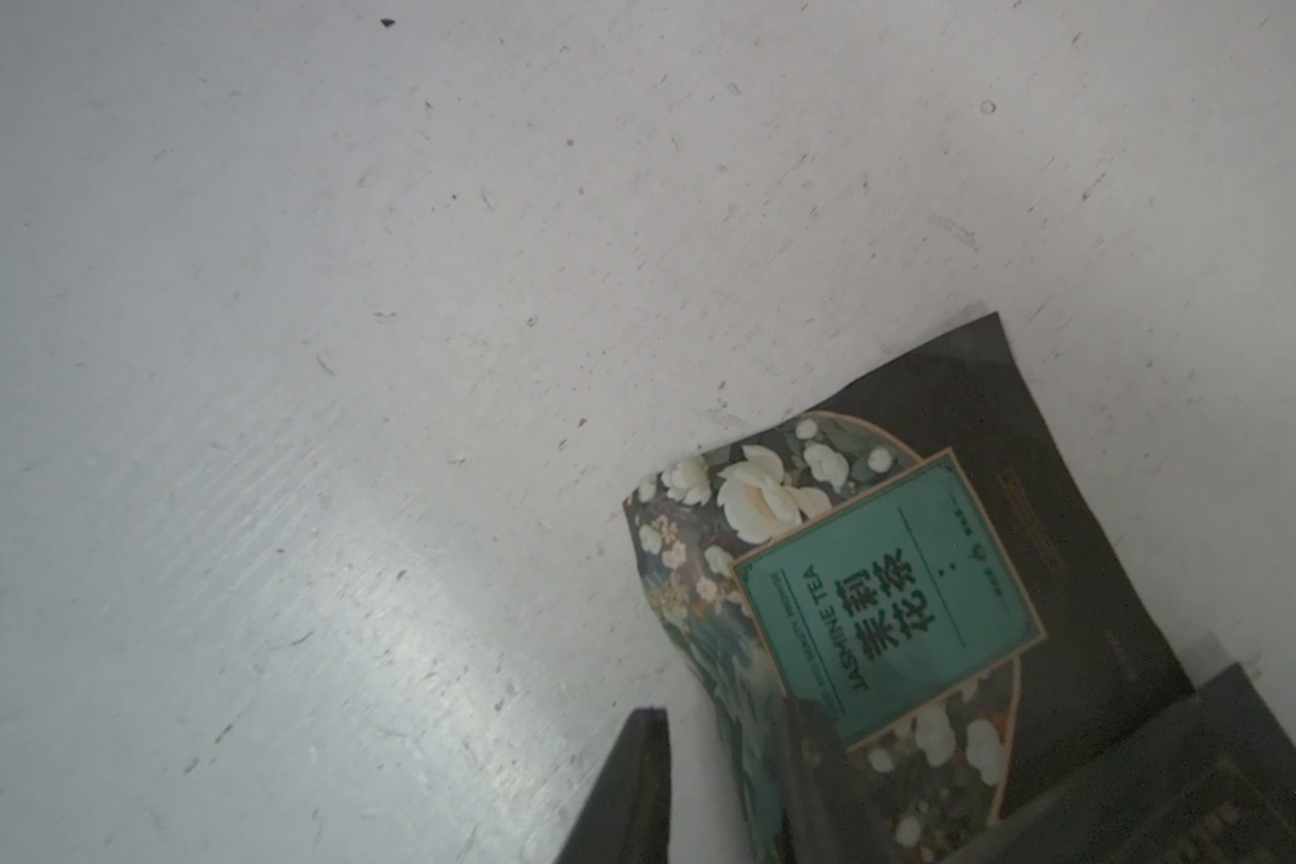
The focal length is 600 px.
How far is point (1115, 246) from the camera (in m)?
0.137
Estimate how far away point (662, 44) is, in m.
0.146
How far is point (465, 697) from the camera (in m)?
0.114
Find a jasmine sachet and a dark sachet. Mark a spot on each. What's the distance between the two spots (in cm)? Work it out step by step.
Jasmine sachet: pixel (891, 592), depth ≈ 11.7 cm
Dark sachet: pixel (1199, 809), depth ≈ 10.9 cm
Difference across the image ≈ 6.3 cm
Depth difference = 11.7 - 10.9 = 0.8 cm
Total distance = √(difference across the image² + depth difference²) = √(6.3² + 0.8²) = 6.4 cm
